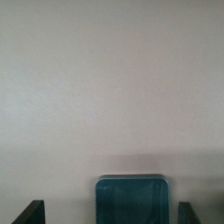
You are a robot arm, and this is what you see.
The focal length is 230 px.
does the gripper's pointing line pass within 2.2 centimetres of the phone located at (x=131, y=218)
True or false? false
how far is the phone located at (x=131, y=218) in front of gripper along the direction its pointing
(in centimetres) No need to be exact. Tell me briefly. Approx. 6 centimetres.
